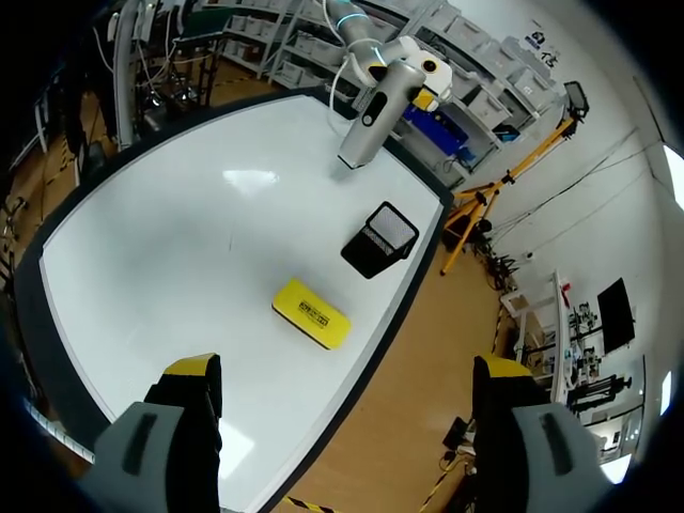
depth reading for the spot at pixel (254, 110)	46 cm
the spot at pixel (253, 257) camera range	32 cm
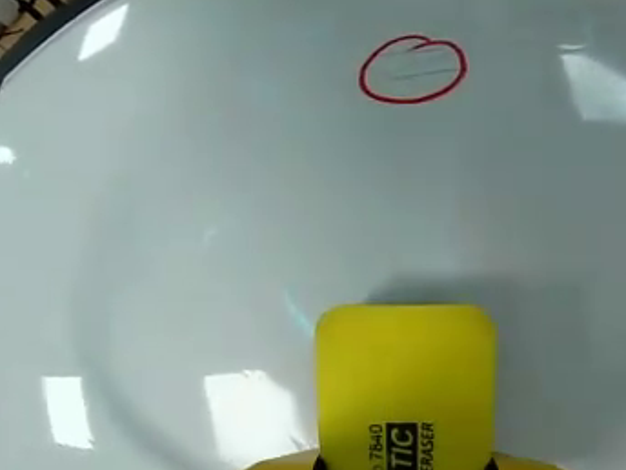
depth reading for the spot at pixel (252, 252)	14 cm
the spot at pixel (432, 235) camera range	12 cm
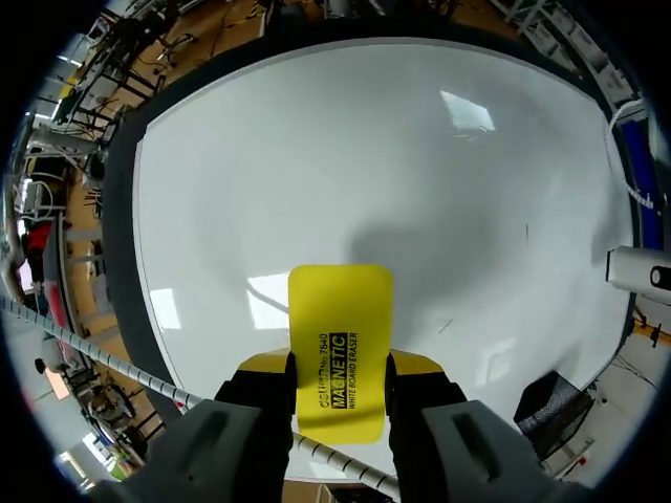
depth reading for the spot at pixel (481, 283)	17 cm
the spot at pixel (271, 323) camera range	19 cm
